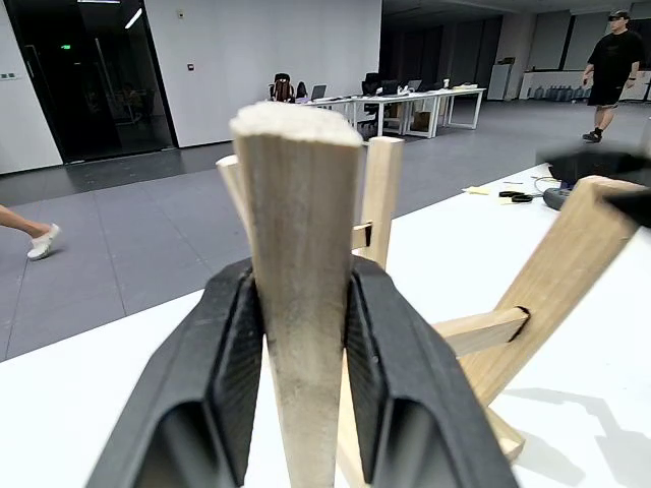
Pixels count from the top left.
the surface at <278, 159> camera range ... 61 millimeters.
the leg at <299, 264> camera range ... 70 millimeters.
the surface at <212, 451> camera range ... 60 millimeters.
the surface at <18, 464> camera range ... 247 millimeters.
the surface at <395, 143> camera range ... 207 millimeters.
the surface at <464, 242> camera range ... 558 millimeters.
